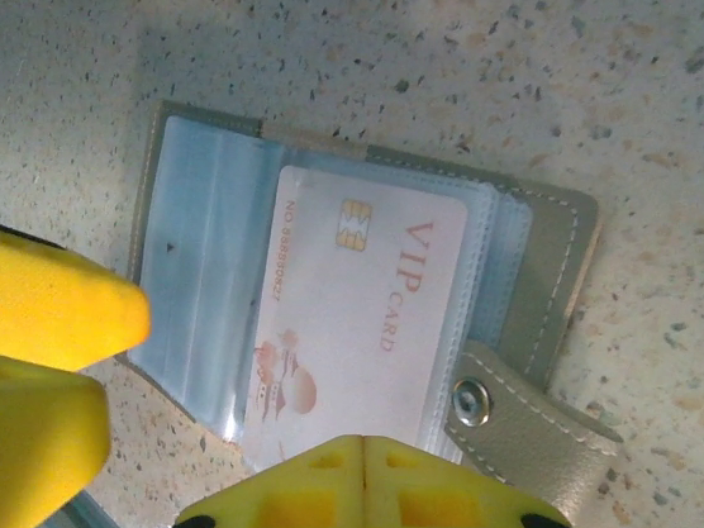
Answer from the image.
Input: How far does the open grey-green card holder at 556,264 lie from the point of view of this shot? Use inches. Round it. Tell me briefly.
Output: From the viewpoint of this photo, the open grey-green card holder at 556,264 is 4in away.
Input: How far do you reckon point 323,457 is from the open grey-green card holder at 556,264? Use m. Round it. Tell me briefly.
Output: The distance separating point 323,457 and the open grey-green card holder at 556,264 is roughly 0.06m.
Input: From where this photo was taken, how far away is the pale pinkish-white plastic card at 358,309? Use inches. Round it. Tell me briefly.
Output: The pale pinkish-white plastic card at 358,309 appears at a camera distance of 5in.
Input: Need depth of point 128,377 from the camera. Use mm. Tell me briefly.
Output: The distance from the camera to point 128,377 is 208mm.
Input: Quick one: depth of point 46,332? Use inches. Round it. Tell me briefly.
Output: From where the picture was taken, point 46,332 is about 5in away.
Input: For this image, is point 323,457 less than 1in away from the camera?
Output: No.
